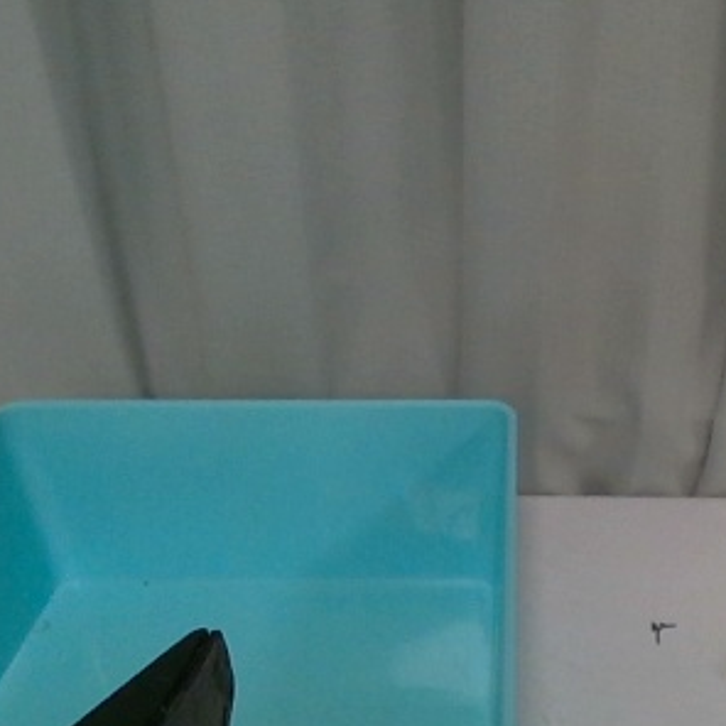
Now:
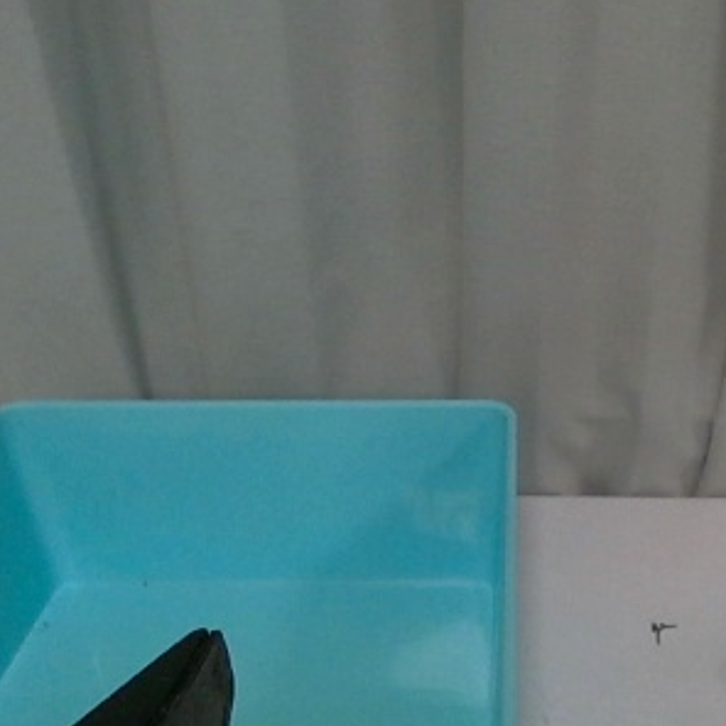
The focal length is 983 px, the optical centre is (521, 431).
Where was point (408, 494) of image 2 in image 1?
[408, 493]
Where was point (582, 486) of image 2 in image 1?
[582, 486]
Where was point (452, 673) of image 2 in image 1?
[452, 672]
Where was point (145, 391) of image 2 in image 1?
[146, 390]
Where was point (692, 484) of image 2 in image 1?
[692, 484]
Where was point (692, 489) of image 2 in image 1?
[692, 489]
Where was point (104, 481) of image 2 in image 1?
[104, 481]
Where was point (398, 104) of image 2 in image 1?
[398, 104]
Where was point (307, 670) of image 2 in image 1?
[307, 669]
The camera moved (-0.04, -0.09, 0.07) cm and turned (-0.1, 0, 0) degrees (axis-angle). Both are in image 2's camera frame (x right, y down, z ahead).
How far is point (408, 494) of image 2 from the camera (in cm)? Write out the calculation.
Match in image 1: (408, 493)
Lens distortion: small
With the camera's turn undone = (408, 493) rotated by (0.1, 0, 0) degrees = (408, 491)
Disparity in y = 491 - 494 = -3 px, too small to triangulate
Depth ~ 47.0 cm
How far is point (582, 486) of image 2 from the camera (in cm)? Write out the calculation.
Match in image 1: (582, 486)
Lens distortion: small
With the camera's turn undone = (582, 486) rotated by (0.1, 0, 0) degrees = (582, 484)
Disparity in y = 484 - 486 = -2 px, too small to triangulate
Depth ~ 56.4 cm
